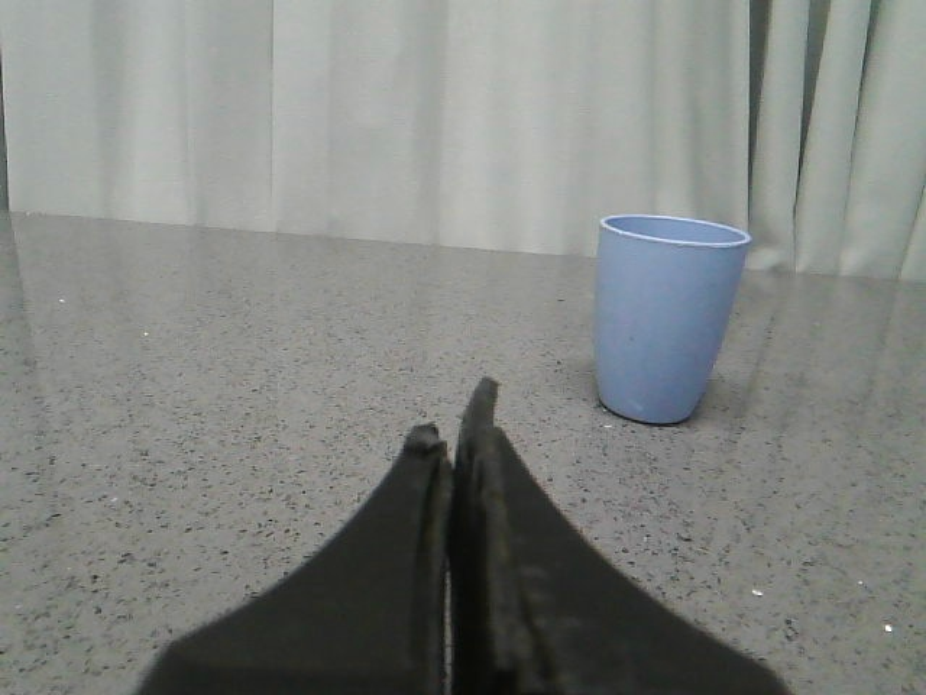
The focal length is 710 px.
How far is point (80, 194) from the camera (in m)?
0.783
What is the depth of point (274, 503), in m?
0.296
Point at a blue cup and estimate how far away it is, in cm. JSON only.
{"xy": [669, 317], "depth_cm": 36.4}
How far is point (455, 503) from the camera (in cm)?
11.3
